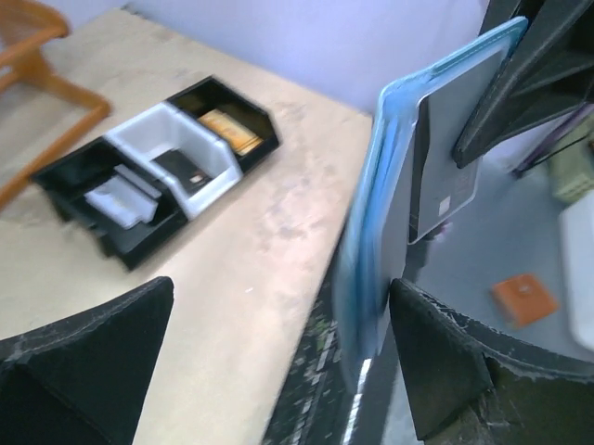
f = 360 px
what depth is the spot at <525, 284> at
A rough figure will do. 65 centimeters
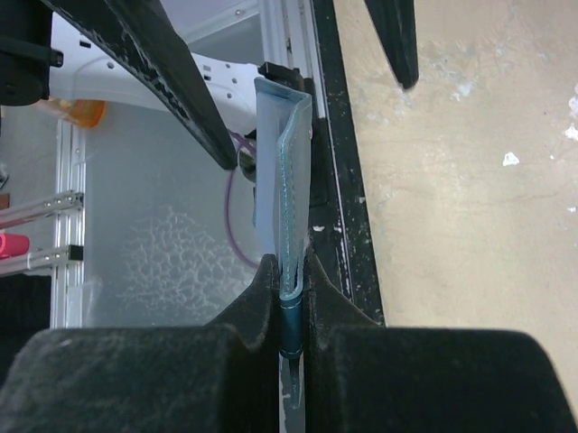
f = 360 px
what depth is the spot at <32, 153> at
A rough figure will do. 215 centimeters
